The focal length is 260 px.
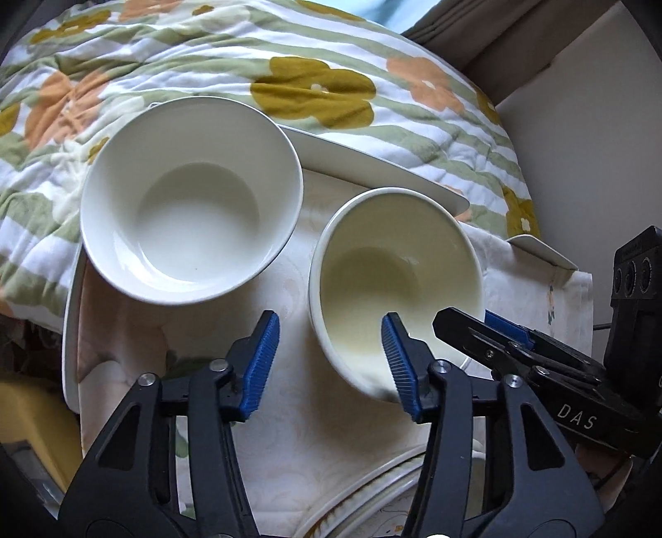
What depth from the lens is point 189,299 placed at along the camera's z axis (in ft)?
0.288

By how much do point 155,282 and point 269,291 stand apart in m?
0.073

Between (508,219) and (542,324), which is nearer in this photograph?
(542,324)

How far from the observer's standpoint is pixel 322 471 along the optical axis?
13.4 centimetres

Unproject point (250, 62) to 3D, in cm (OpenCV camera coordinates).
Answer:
(-17.7, -42.1, 41.7)

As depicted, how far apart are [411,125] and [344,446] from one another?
639 mm

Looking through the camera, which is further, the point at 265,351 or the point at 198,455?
the point at 265,351

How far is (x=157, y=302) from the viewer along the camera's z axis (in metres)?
0.081

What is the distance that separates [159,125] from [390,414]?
0.251 metres

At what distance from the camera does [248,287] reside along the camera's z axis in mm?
154

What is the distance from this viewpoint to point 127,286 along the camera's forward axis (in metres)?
0.084

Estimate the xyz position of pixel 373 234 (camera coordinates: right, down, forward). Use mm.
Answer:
(27, -14, 164)

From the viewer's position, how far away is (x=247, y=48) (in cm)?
43.3

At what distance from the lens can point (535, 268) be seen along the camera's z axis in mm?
295

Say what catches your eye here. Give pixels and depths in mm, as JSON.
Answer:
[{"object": "cream bowl", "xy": [397, 273], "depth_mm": 176}, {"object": "white bowl", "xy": [190, 195], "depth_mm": 149}]

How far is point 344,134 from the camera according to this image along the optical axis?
454 mm

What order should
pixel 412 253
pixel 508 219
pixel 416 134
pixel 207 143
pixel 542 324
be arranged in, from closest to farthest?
pixel 207 143 → pixel 412 253 → pixel 542 324 → pixel 416 134 → pixel 508 219

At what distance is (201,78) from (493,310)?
2.054 feet
